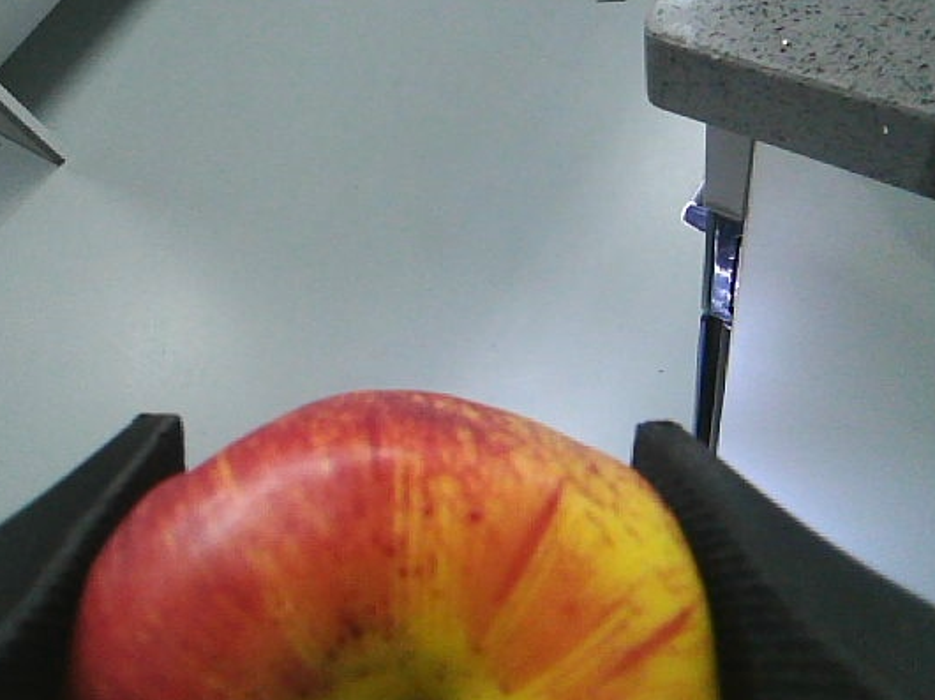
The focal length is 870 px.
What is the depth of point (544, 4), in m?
1.425
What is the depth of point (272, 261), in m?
1.307
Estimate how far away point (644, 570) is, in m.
0.084
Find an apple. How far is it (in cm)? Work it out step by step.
Location: (388, 551)
Edge pixels: (101, 552), (688, 552)
Apparent span = 688 - 101 = 587 px
Real span ≈ 5.8 cm
Depth = focal length * real span / apparent span = 870 * 5.8 / 587 = 8.6 cm
